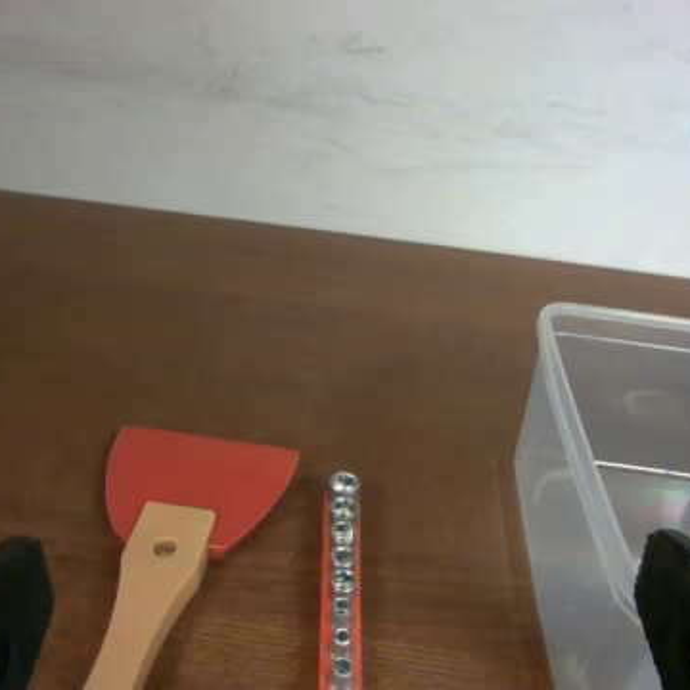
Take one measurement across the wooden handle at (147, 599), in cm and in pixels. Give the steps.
True size ≈ 2.6 cm
Edges: (118, 591), (180, 609)
Apparent size = sqrt((180 - 118)^2 + (609 - 591)^2) = 65 px
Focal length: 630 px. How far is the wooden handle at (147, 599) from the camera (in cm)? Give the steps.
Depth = focal length * true size / apparent size = 630 * 2.6 / 65 = 25.2 cm
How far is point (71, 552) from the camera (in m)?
0.283
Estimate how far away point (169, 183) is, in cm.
61.1
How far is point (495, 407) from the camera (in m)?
0.412
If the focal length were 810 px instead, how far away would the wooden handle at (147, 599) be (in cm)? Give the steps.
Depth = focal length * true size / apparent size = 810 * 2.6 / 65 = 32.4 cm
